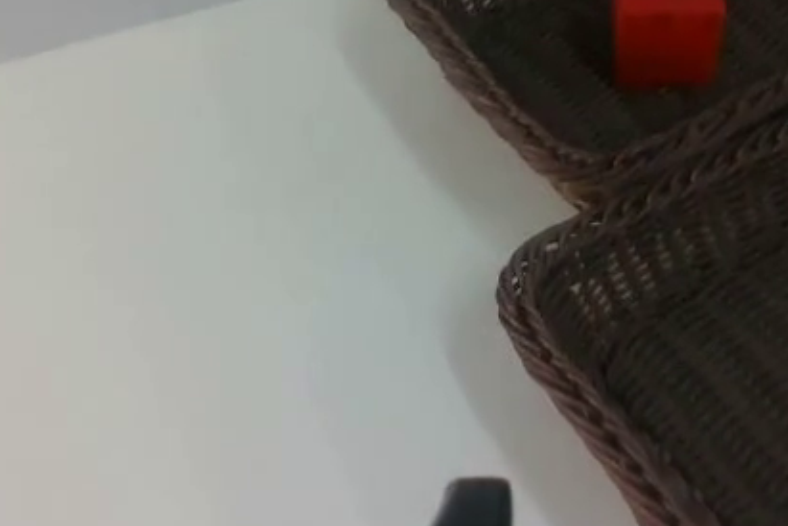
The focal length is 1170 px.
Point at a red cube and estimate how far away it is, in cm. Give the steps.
Pixel: (670, 6)
Edges: (614, 15), (723, 15)
Apparent span = 723 - 614 = 109 px
Actual span ≈ 5.1 cm
Depth = focal length * actual span / apparent span = 1170 * 5.1 / 109 = 54.7 cm
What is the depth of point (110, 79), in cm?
63.1
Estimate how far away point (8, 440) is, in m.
0.505
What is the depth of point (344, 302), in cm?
54.3
